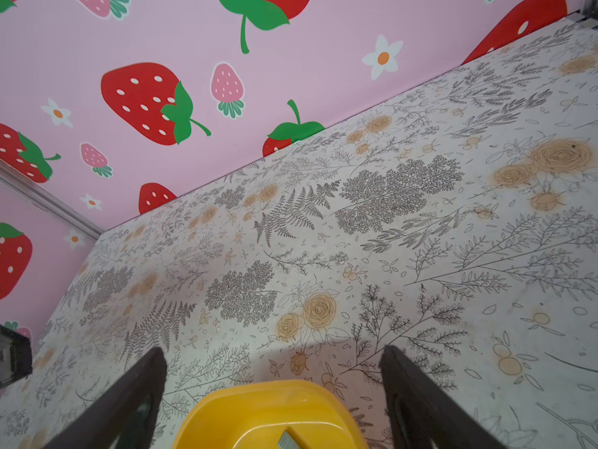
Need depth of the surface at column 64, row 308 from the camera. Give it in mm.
574 millimetres

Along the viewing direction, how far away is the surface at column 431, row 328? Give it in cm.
23.5 centimetres

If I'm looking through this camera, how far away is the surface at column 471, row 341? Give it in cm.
21.9 centimetres

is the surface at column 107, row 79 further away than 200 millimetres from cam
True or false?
True

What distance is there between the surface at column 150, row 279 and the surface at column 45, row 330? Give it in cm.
35.4 centimetres

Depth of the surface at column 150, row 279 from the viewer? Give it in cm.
47.6 centimetres

